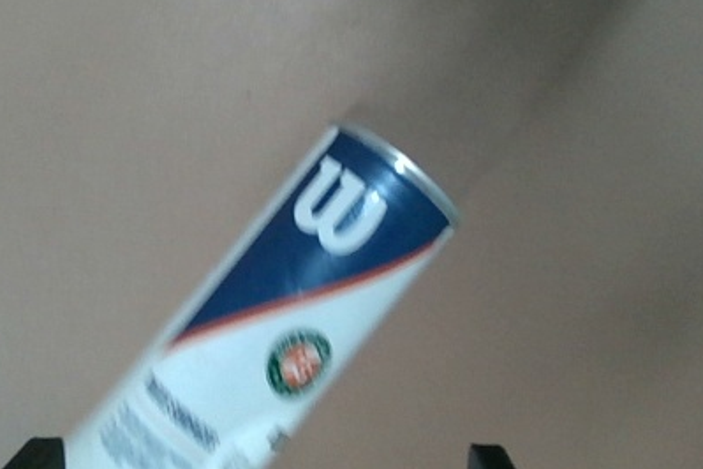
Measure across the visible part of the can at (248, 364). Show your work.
Actual size ≈ 6.9 cm
Opposite edges: (182, 309), (306, 413)
Size in the image = √((306 − 182)² + (413 − 309)²) = 162 px
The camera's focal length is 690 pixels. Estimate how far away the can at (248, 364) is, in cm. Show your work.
Depth = focal length × actual size / size in the image = 690 × 6.9 / 162 = 29.4 cm
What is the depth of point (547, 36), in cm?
36.6
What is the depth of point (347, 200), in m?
0.282
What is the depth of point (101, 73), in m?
0.331
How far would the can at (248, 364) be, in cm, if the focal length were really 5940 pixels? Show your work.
Depth = focal length × actual size / size in the image = 5940 × 6.9 / 162 = 253.0 cm
